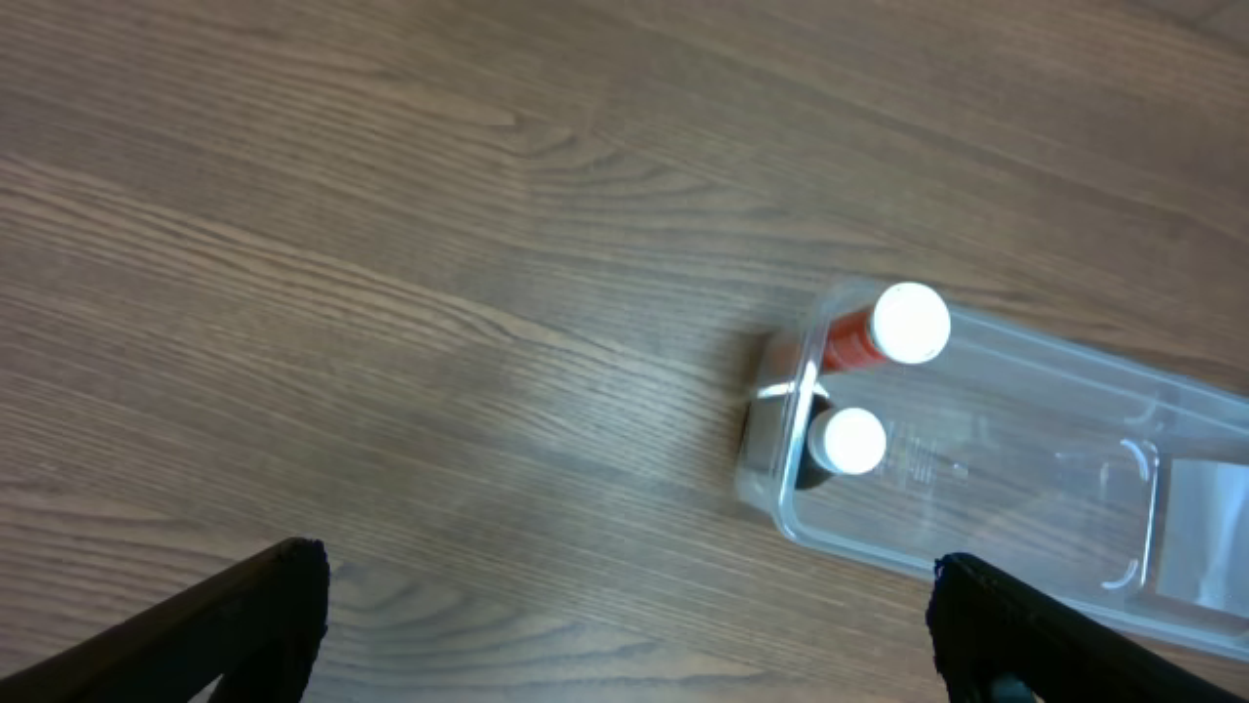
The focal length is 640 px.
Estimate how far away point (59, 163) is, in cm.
35.0
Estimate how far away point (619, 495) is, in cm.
37.7
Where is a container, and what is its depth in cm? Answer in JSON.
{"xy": [1064, 467], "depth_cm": 42.8}
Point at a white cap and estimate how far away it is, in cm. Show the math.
Position in the image: (912, 313)
Edge pixels: (910, 284), (910, 364)
Span in pixels = 364 - 284 = 80 px
Actual span ~ 3.4 cm
Depth = focal length * actual span / span in pixels = 640 * 3.4 / 80 = 27.2 cm
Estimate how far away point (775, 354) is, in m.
0.404
